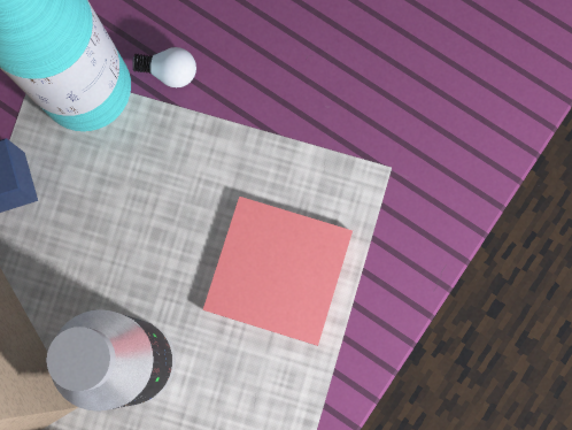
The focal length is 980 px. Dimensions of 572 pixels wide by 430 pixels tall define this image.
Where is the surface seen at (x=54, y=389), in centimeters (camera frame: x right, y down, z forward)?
(-13.6, 10.2, 57.5)

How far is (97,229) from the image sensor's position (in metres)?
0.622

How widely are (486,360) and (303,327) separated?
0.855 meters

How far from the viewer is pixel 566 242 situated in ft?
4.668

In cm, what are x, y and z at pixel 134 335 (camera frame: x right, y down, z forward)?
(-7.7, 6.1, 50.1)

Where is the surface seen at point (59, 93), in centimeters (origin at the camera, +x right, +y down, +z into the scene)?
(-12.7, -6.8, 54.8)

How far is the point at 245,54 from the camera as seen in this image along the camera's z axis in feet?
2.097

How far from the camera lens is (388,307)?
2.005ft

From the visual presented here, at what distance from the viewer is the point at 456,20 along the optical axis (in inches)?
25.18

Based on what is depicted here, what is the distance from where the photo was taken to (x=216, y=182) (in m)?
0.626

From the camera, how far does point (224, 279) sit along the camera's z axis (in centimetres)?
60.8

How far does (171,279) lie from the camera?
61.6 cm

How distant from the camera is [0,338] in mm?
528
